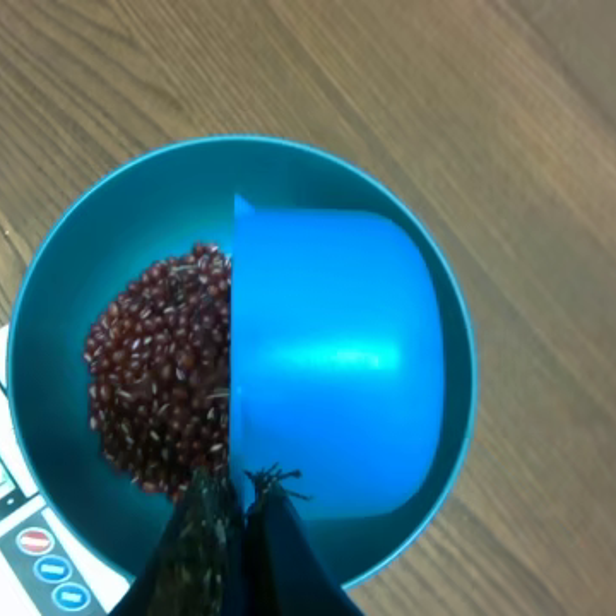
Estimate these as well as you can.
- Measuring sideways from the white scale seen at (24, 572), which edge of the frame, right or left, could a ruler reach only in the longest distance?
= right
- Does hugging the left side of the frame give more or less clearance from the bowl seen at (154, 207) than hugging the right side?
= less
